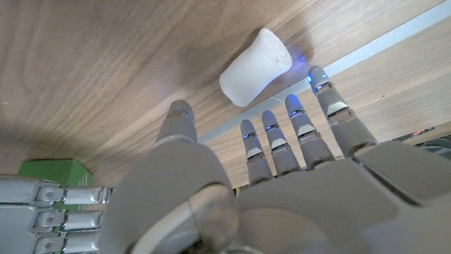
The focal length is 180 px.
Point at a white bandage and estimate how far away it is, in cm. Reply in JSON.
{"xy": [263, 62], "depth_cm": 13.1}
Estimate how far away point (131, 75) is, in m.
0.16
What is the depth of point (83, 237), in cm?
18.6
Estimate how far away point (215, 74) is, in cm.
17.0
